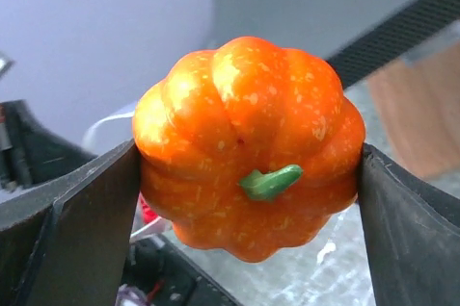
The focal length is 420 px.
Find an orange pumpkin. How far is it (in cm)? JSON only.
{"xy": [251, 132], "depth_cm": 11.8}
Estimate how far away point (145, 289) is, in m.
0.678
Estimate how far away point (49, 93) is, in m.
0.824
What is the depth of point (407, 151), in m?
0.549
